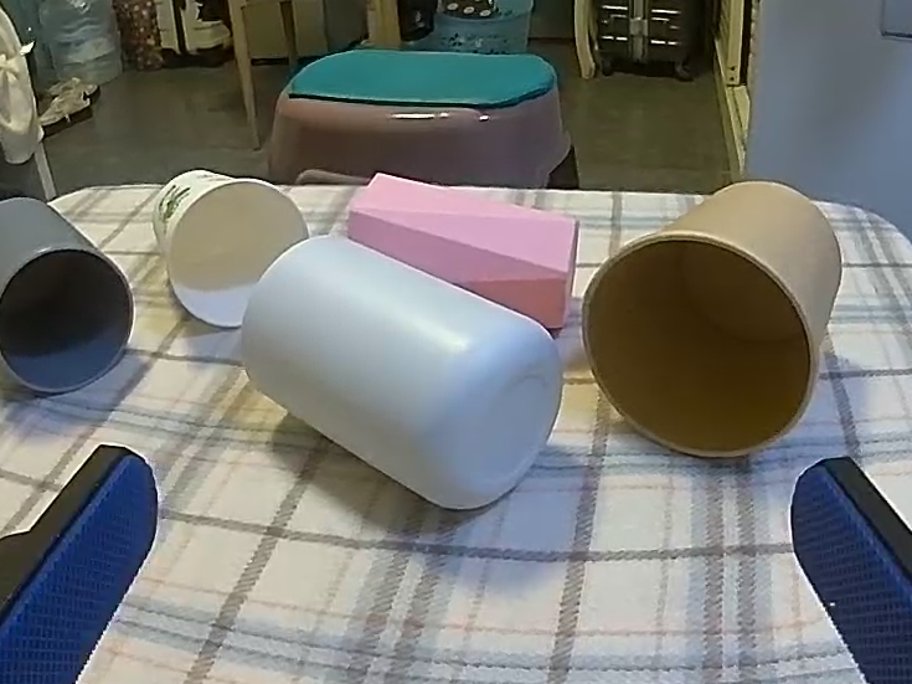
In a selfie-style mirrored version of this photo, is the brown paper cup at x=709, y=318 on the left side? Yes.
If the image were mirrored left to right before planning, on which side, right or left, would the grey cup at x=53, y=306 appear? Right.
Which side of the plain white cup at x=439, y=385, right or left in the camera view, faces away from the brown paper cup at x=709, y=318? Left.
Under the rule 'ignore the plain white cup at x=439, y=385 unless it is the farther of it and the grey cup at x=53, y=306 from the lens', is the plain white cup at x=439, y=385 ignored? Yes.
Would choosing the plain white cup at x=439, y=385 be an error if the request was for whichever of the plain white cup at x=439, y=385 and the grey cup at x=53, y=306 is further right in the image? No.
